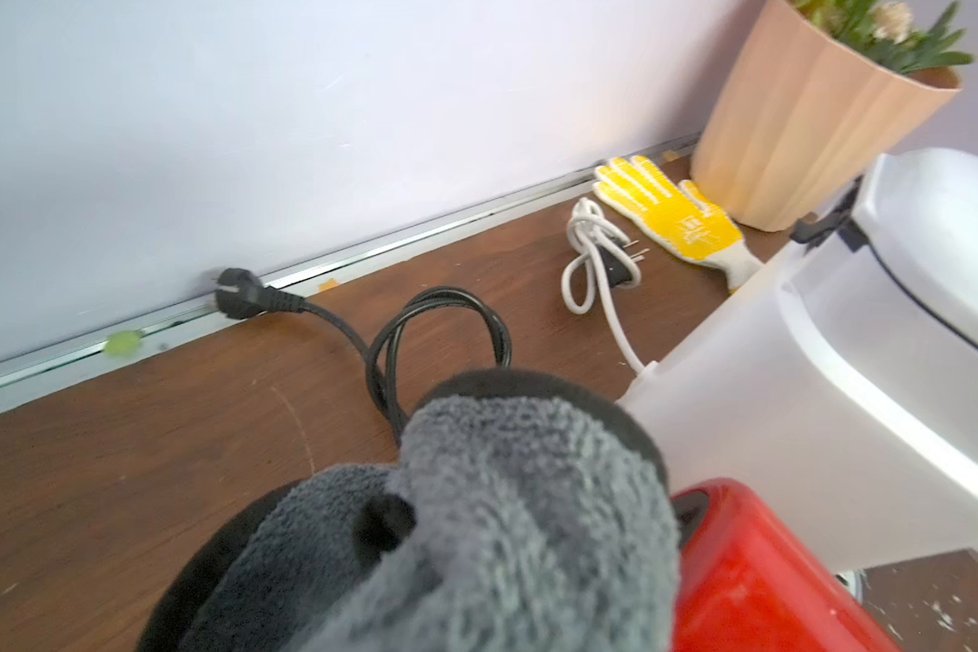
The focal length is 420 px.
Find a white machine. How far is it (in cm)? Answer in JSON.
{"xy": [879, 386], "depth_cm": 13.9}
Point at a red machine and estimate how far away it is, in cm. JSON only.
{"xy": [771, 623], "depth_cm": 9.3}
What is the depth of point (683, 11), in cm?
42.1
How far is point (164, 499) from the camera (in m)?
0.246
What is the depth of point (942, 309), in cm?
12.1
